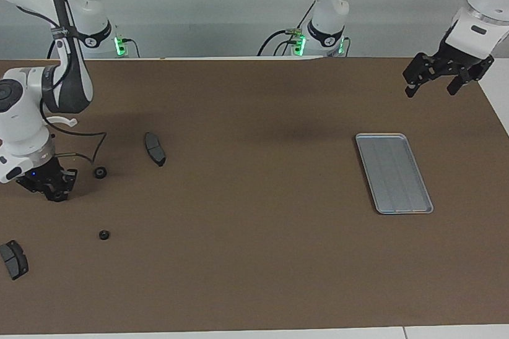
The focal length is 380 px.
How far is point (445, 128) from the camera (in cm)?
110.0
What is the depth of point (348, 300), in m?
0.82
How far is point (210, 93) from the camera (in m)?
1.16
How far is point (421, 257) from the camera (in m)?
0.88
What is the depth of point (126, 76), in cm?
120.2
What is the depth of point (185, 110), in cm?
112.0
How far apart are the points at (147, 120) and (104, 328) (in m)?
0.54
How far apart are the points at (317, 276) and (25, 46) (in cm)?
180.0
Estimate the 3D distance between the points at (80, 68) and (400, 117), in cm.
89.0
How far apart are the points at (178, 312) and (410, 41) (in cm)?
189.8
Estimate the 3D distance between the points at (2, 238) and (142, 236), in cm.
32.4
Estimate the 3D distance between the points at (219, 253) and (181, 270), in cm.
9.5
